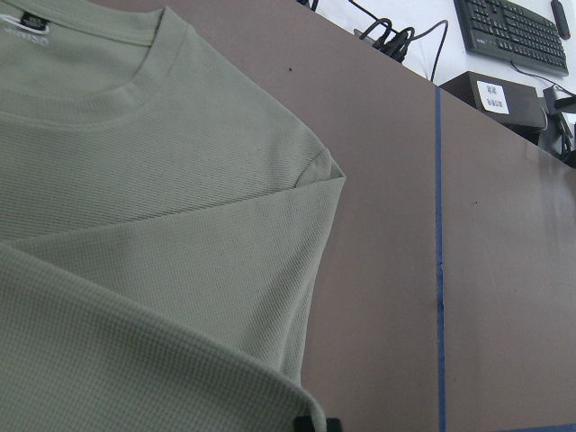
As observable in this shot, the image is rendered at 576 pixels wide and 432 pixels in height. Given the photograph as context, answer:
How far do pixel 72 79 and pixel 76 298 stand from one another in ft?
0.518

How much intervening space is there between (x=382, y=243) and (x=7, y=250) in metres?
0.310

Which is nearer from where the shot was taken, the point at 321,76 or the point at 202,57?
the point at 202,57

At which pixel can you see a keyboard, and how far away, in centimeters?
(513,31), 90.0 centimeters

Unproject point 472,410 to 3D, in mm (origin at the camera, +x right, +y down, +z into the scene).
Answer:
(193, 202, 438)

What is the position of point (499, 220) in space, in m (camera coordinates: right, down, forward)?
(0.275, 0.002, 0.546)

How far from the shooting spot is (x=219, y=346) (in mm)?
177

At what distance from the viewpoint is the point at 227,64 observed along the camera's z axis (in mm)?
347

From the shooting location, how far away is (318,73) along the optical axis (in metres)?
0.407

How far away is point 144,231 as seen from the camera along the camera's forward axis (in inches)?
10.98

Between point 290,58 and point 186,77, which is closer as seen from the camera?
point 186,77

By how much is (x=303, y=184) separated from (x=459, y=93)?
429 millimetres

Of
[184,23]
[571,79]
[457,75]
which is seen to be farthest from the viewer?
[571,79]

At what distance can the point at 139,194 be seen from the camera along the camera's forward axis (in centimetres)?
28.3

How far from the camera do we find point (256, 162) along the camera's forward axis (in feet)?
1.129

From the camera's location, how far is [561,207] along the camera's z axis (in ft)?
2.164

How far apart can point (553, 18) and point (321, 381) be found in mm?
1248

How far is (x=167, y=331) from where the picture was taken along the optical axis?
182 mm
